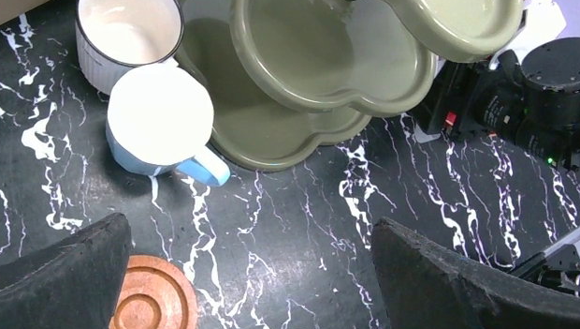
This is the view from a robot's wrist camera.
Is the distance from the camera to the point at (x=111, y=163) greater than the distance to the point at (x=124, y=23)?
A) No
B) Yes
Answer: B) Yes
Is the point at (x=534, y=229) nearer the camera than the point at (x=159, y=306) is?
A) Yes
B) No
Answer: B) No
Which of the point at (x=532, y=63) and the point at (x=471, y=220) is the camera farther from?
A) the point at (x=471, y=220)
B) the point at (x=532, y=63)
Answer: A) the point at (x=471, y=220)
